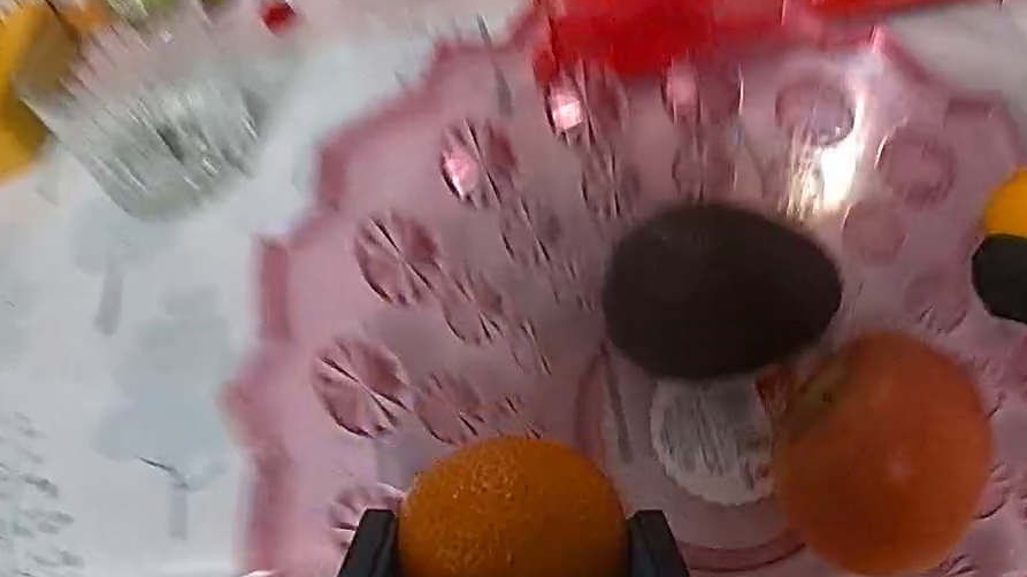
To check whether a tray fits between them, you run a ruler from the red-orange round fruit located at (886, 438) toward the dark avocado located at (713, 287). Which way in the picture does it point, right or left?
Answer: left
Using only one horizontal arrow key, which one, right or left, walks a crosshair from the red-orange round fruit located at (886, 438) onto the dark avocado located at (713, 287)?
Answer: left
